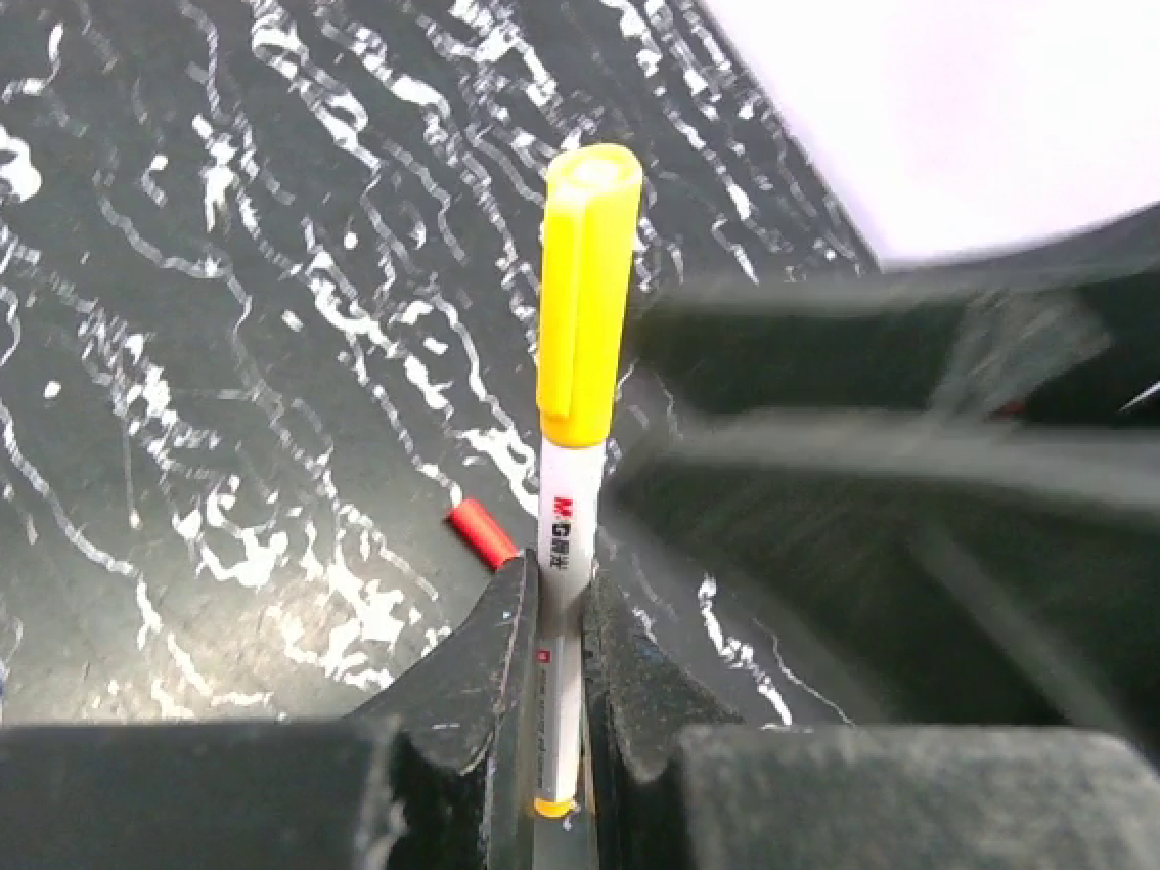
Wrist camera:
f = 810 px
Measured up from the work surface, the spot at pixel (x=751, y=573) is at 253 mm.
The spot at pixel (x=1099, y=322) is 276 mm above the work surface.
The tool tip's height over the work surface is 200 mm.
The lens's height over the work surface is 328 mm.
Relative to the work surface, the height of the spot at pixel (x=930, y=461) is 275 mm.
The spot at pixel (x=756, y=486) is 263 mm above the work surface.
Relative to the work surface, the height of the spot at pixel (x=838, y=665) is 249 mm.
